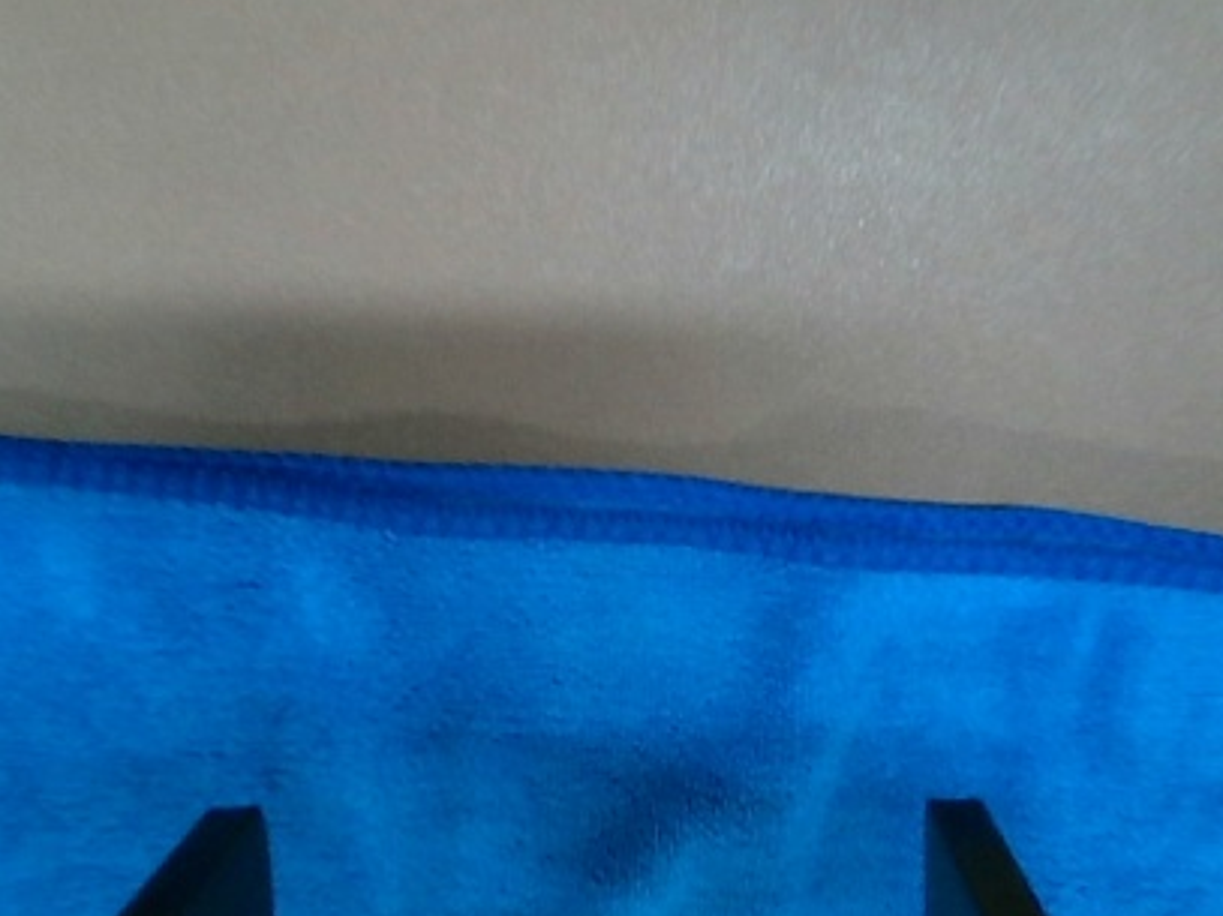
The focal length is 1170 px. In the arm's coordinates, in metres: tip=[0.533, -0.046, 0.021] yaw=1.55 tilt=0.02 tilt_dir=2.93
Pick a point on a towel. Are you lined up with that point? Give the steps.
Towel: pixel (605, 707)
Going straight down, the gripper lands at: (603, 781)
Gap right in the picture ≈ 0.001 m
Gap up in the picture ≈ 0.012 m
Picture right, in the arm's axes = (cos(yaw), sin(yaw)) = (cos(1.55), sin(1.55)) = (0.021, 1.000)
Picture up, in the arm's axes = (-sin(yaw), cos(yaw)) = (-1.000, 0.021)
Move = gap right × picture right + gap up × picture up = 0.001 × (0.021, 1.000) + 0.012 × (-1.000, 0.021) = (-0.012, 0.001) m
New position = tip + move = (0.533, -0.046) + (-0.012, 0.001) = (0.521, -0.045) m
Length of the move = √((-0.012)² + 0.001²) = 0.012 m
Lined up (within 0.02 m)? 0.012 < 0.02, so yes
